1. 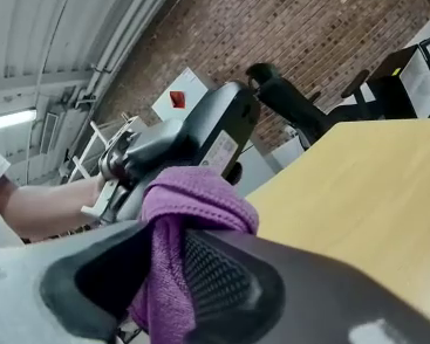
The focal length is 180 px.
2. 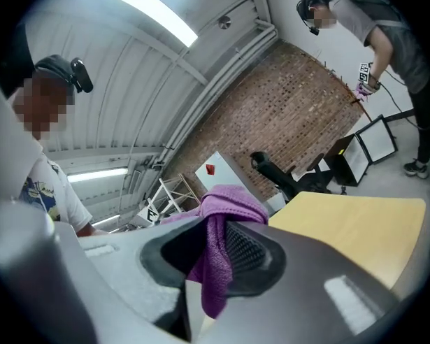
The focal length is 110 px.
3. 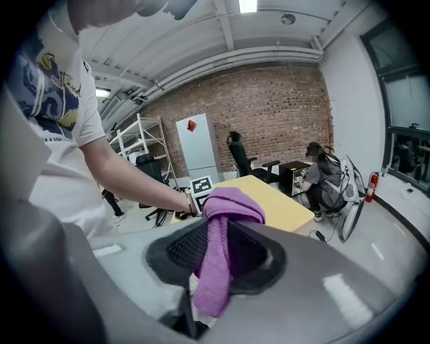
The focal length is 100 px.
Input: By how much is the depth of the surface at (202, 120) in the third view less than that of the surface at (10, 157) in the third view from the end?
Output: 0.4 meters
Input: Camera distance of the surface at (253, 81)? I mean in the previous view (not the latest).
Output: About 1.5 meters
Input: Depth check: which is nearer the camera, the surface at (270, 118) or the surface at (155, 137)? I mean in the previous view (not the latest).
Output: The surface at (270, 118)
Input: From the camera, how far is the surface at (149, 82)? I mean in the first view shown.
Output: About 1.9 meters
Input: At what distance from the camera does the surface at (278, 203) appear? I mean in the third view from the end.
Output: About 0.5 meters
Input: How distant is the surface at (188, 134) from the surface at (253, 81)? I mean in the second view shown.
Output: About 1.7 meters
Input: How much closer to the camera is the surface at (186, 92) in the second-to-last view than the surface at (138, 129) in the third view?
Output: 0.3 meters
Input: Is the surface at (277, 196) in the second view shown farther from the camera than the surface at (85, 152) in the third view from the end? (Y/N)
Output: N
